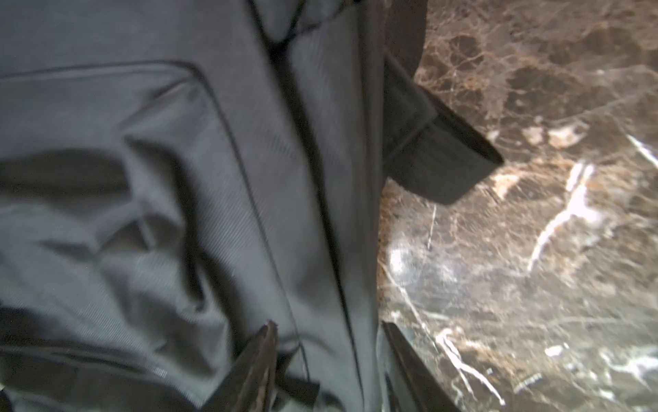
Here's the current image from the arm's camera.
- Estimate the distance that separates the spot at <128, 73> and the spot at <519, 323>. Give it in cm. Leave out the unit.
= 26
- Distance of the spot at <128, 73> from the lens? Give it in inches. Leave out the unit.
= 3
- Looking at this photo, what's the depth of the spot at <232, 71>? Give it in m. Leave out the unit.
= 0.07
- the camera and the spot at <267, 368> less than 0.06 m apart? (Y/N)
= N
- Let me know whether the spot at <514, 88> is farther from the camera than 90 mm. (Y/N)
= Y
